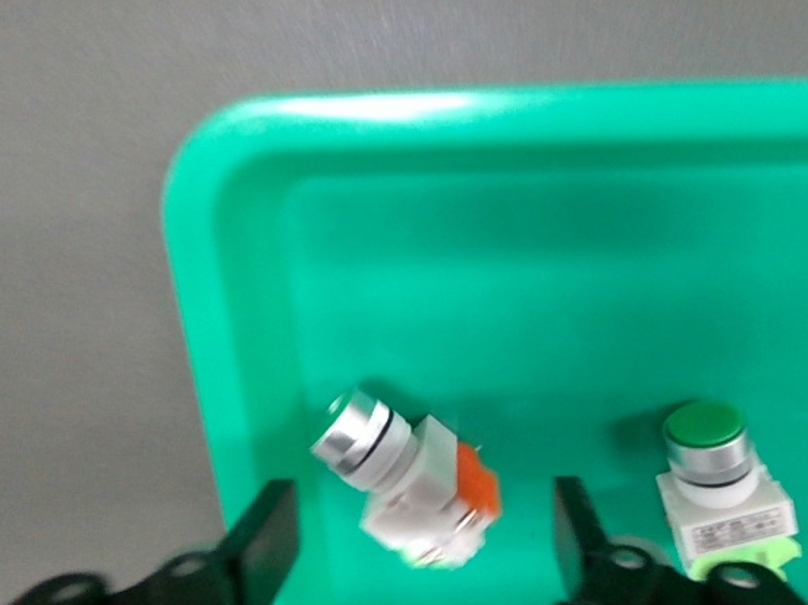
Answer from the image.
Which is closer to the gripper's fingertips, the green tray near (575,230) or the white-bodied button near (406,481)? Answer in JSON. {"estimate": "white-bodied button"}
